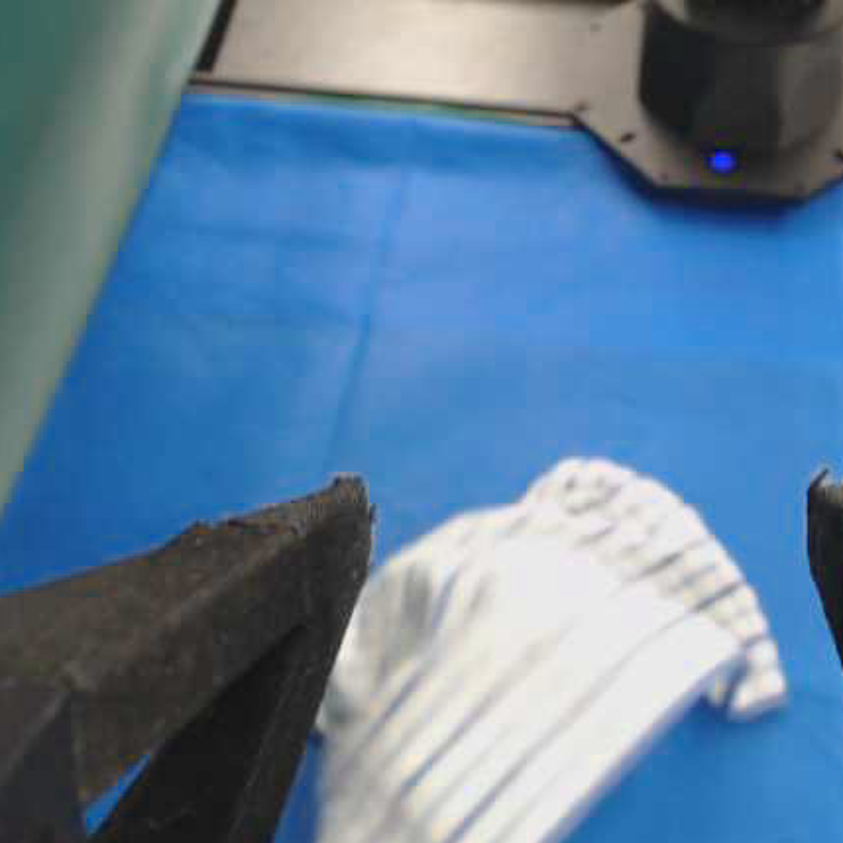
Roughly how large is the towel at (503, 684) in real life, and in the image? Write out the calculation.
Real size ≈ 21.8 cm
Endpoints: (319, 809), (717, 541)
Size in the image = √((717 - 319)² + (809 - 541)²) = 480 px
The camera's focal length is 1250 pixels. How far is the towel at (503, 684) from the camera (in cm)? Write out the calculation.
Distance from the camera = focal length × real size / size in the image = 1250 × 21.8 / 480 = 56.8 cm
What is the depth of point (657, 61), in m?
0.770
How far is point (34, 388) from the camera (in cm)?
67.0
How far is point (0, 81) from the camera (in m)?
0.625
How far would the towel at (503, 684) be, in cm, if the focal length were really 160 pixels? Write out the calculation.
Distance from the camera = focal length × real size / size in the image = 160 × 21.8 / 480 = 7.3 cm
